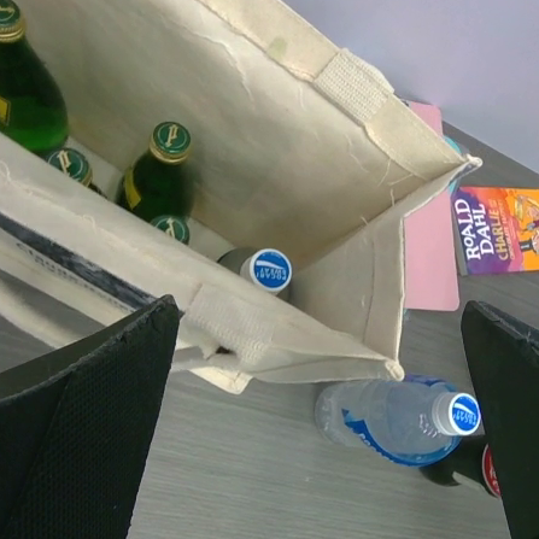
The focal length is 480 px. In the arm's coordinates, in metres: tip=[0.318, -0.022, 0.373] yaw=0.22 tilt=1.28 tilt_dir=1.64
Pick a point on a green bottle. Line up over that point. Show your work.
Green bottle: at (16, 95)
Going straight down, the gripper lands at: (260, 344)
Error right in the picture ≈ -0.151 m
Error up in the picture ≈ 0.202 m
Picture right, in the arm's axes = (cos(yaw), sin(yaw)) = (cos(0.22), sin(0.22)) = (0.976, 0.218)
Picture up, in the arm's axes = (-sin(yaw), cos(yaw)) = (-0.218, 0.976)
Move = error right · picture right + error up · picture up = -0.151 · (0.976, 0.218) + 0.202 · (-0.218, 0.976) = (-0.191, 0.164) m
Goal = tip + move = (0.318, -0.022) + (-0.191, 0.164) = (0.127, 0.142) m
Length of the move = √((-0.191)² + 0.164²) = 0.252 m
Lined up to begin with (within 0.02 m)? 0.252 ≥ 0.02, so no
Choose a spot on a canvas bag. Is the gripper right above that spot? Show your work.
Canvas bag: at (314, 162)
Going straight down, the gripper lands at: (260, 344)
Error right in the picture ≈ 0.048 m
Error up in the picture ≈ 0.135 m
Picture right, in the arm's axes = (cos(yaw), sin(yaw)) = (cos(0.22), sin(0.22)) = (0.976, 0.218)
Picture up, in the arm's axes = (-sin(yaw), cos(yaw)) = (-0.218, 0.976)
Move = error right · picture right + error up · picture up = 0.048 · (0.976, 0.218) + 0.135 · (-0.218, 0.976) = (0.017, 0.142) m
Goal = tip + move = (0.318, -0.022) + (0.017, 0.142) = (0.335, 0.120) m
Length of the move = √(0.017² + 0.142²) = 0.143 m
Lined up (within 0.02 m)? 0.143 ≥ 0.02, so no
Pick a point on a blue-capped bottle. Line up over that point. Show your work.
Blue-capped bottle: at (265, 267)
Going straight down, the gripper lands at: (260, 344)
Error right in the picture ≈ 0.026 m
Error up in the picture ≈ 0.066 m
Picture right, in the arm's axes = (cos(yaw), sin(yaw)) = (cos(0.22), sin(0.22)) = (0.976, 0.218)
Picture up, in the arm's axes = (-sin(yaw), cos(yaw)) = (-0.218, 0.976)
Move = error right · picture right + error up · picture up = 0.026 · (0.976, 0.218) + 0.066 · (-0.218, 0.976) = (0.011, 0.070) m
Goal = tip + move = (0.318, -0.022) + (0.011, 0.070) = (0.329, 0.048) m
Length of the move = √(0.011² + 0.070²) = 0.071 m
Lined up to begin with (within 0.02 m)? 0.071 ≥ 0.02, so no
